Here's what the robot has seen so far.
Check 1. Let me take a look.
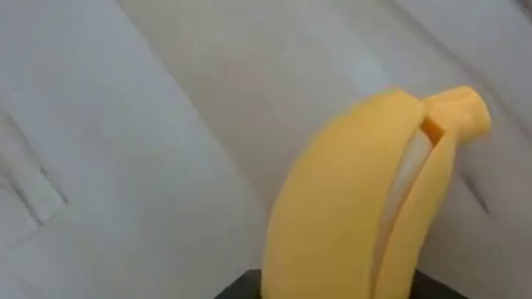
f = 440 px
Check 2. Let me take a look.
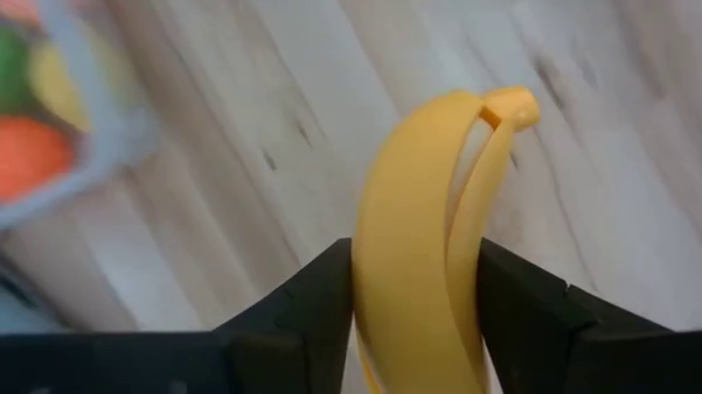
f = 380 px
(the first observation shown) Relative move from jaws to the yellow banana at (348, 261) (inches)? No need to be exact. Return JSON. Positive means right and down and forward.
{"right_in": 0, "down_in": -1, "forward_in": -1}
